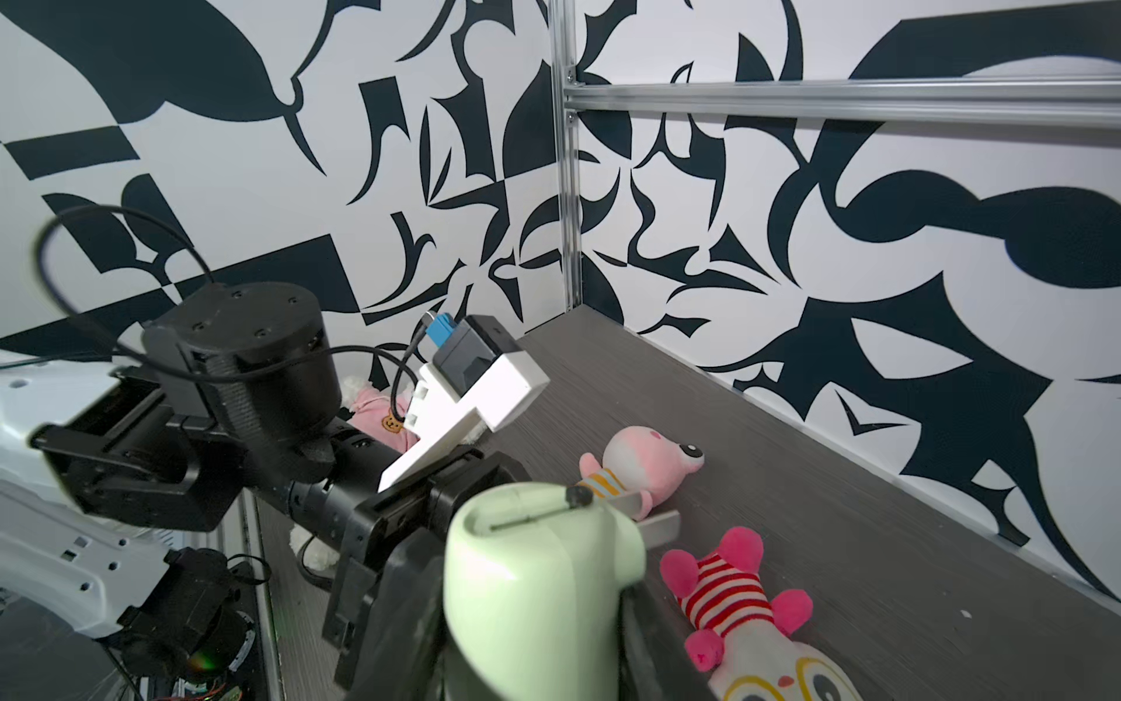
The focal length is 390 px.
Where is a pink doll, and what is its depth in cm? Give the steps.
Pixel: (648, 465)
Edges: (612, 438), (667, 497)
Span in the image = sqrt((667 - 612)**2 + (497 - 438)**2) = 81 px
Physical span ~ 9.5 cm
Depth = focal length * physical span / span in the image = 390 * 9.5 / 81 = 45.7 cm
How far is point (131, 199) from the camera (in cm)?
46.4
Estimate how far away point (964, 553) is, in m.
0.44
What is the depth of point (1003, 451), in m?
0.42
